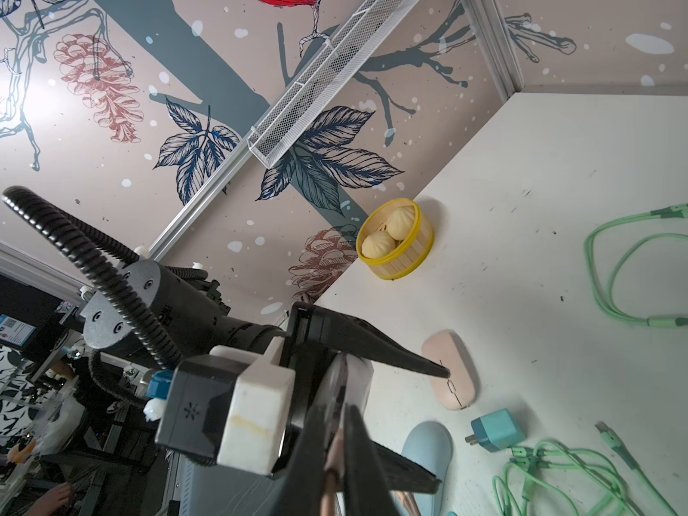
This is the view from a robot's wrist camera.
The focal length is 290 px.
From the camera's viewpoint, is point (631, 223) closer in than point (22, 316)? Answer yes or no.
Yes.
Report the depth value at point (26, 141). No need to be exact.
50 centimetres.
Which has the larger distance to the camera, point (17, 339) or point (318, 377)?
Point (17, 339).
Checking: how far is point (510, 150) from my camera right now? No need to be exact.
61 centimetres.
Can you tell how far point (2, 217) is from the camera? No need to be exact.
54 centimetres.
Checking: how far is point (17, 339) from point (2, 217)? No need to be exact.
29 centimetres.
In three-dimensional space, how far apart are point (510, 150) and point (631, 223)? No need to be exact.
27 centimetres.
